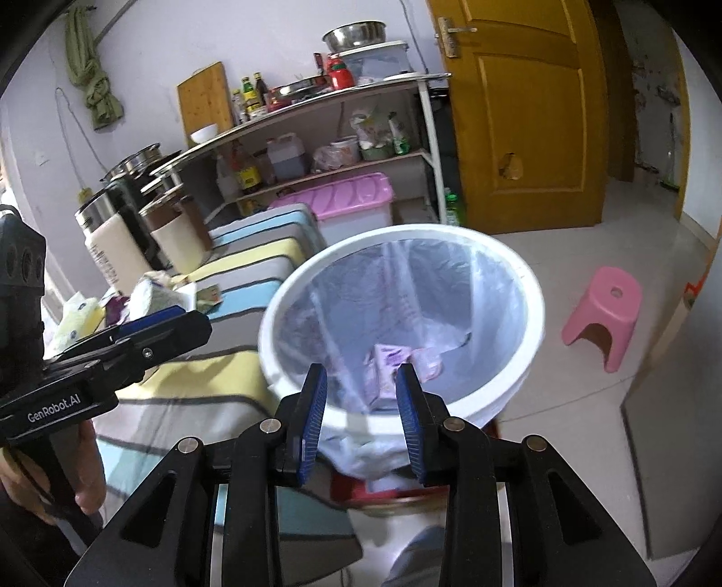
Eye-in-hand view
**Question:** From the camera, how far is the spot at x=294, y=522? Give it in centimetres.
**Answer:** around 18.4 cm

**Question:** Could you estimate how far the bin at x=537, y=312 is from the camera? Give it in centimetres.
**Answer:** around 17.4 cm

**Question:** How far from the camera would you say the spot at x=234, y=145 is? Give it in centimetres.
**Answer:** around 106.2 cm

